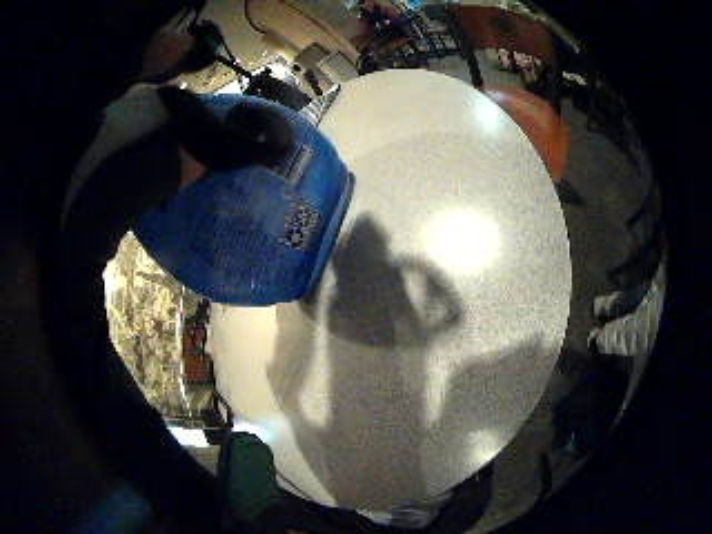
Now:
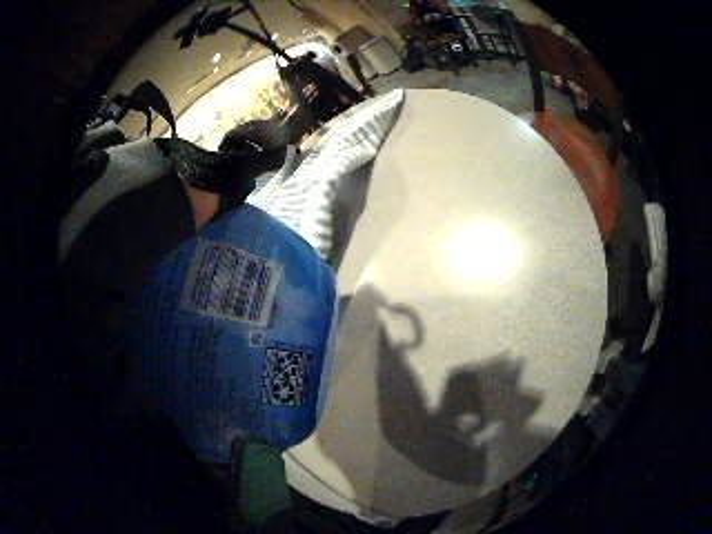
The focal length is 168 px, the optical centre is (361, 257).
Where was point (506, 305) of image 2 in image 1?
[395, 151]
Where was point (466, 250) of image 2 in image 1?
[363, 142]
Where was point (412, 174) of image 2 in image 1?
[334, 128]
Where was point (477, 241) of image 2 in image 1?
[370, 134]
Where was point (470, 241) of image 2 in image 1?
[366, 137]
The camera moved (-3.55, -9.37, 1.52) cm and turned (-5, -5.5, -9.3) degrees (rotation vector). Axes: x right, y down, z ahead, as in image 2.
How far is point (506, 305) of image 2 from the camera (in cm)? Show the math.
Match in image 1: (395, 151)
Lens distortion: too large to triangulate
Depth by eye ≈ 6.8 cm
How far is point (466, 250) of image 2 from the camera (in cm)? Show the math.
Match in image 1: (363, 142)
Lens distortion: too large to triangulate
Depth by eye ≈ 9.2 cm
